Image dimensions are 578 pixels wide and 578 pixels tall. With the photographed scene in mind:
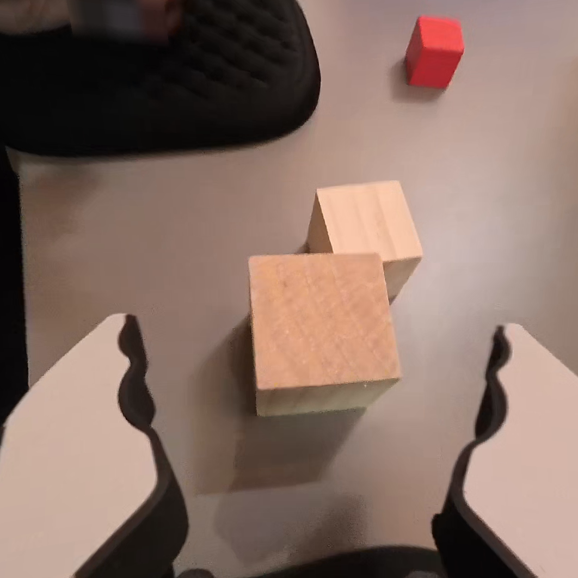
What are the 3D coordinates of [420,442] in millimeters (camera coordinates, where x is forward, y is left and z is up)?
(186, -59, -70)

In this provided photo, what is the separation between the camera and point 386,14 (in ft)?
1.027

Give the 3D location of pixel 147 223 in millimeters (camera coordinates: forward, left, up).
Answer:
(228, 69, 29)

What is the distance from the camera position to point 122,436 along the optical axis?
3.16 inches

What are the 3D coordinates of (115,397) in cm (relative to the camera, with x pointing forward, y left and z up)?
(9.1, 3.6, -2.3)

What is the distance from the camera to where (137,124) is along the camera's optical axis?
0.778ft

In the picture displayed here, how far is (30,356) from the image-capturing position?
194 mm

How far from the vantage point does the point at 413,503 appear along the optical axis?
6.85 inches

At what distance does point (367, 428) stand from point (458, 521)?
0.419ft

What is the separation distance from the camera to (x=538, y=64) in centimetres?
30.4

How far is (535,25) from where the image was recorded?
1.057 feet

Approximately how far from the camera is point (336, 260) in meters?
0.166

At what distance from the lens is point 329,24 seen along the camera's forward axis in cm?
30.4
